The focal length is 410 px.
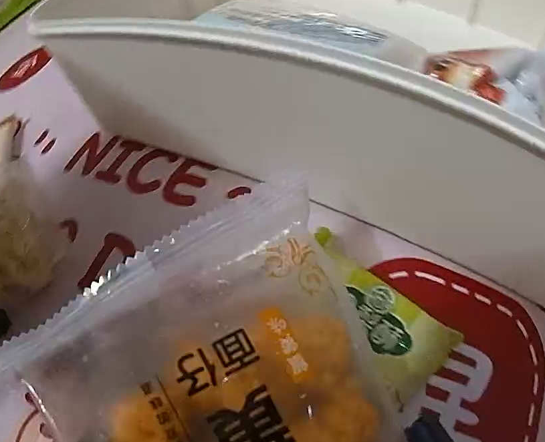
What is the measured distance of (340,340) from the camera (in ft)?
0.322

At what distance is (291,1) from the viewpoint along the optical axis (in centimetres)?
30.0

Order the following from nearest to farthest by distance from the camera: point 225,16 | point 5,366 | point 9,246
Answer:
point 5,366 < point 9,246 < point 225,16

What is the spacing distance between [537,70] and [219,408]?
0.186 metres

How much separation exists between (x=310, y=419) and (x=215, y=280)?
0.041m

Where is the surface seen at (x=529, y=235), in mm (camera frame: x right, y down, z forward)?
(88, 1, 121)

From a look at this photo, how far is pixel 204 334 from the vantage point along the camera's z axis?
0.093m

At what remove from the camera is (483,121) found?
97 mm

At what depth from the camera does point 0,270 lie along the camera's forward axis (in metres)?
0.156

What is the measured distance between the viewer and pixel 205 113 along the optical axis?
0.539 feet

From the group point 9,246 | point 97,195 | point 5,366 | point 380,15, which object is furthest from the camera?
point 380,15

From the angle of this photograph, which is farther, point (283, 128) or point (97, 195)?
point (97, 195)

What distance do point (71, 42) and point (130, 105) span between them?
0.045m

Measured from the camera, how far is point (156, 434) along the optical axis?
0.080m

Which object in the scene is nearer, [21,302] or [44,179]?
[21,302]

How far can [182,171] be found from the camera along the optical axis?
20.5 centimetres

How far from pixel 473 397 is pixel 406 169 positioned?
0.294ft

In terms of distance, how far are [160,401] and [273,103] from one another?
0.335ft

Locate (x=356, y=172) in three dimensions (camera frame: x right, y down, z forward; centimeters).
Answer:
(3.1, -1.9, 15.0)

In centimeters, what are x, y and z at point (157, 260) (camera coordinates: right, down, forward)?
(-2.9, 1.0, 10.1)

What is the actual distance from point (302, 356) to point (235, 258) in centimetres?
3.0

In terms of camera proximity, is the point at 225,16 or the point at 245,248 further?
the point at 225,16

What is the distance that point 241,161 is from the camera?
0.609 feet
